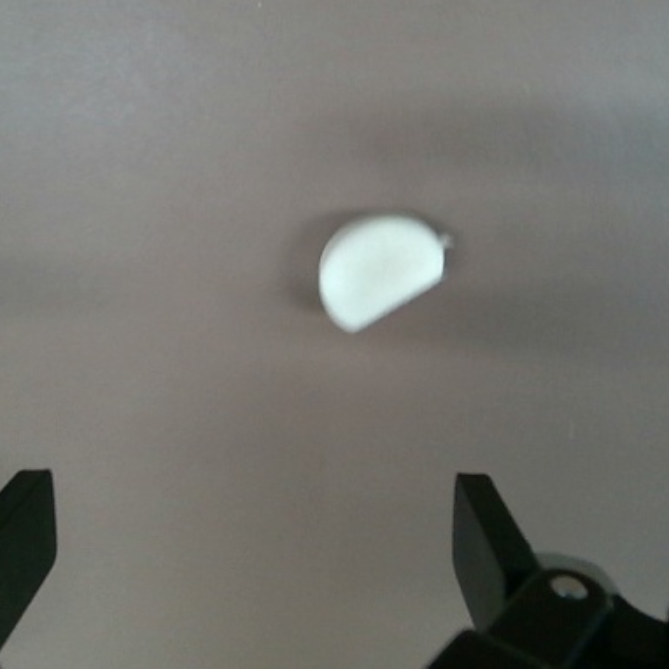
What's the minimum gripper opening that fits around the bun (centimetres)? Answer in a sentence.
The bun is roughly 6.4 cm across.
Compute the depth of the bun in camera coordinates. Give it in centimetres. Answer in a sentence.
In camera coordinates, the bun has a depth of 33.2 cm.
